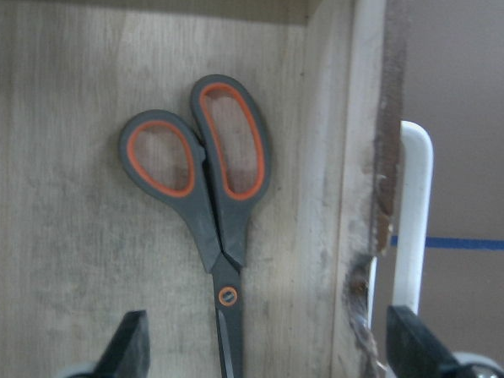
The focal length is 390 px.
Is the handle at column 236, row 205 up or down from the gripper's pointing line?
Up

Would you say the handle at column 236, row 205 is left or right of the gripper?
Left

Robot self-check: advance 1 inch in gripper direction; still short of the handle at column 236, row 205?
Yes

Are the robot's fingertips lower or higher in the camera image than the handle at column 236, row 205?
Lower

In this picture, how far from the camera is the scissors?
8.3 inches

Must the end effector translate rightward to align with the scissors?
No

